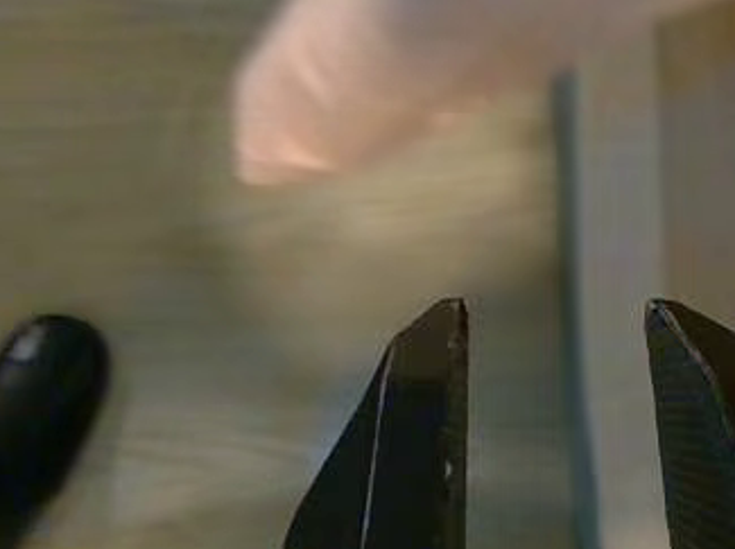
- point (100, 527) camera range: 23 inches
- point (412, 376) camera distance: 3 inches
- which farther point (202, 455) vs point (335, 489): point (202, 455)
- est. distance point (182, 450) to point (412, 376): 21 inches
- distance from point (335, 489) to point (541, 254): 20 inches
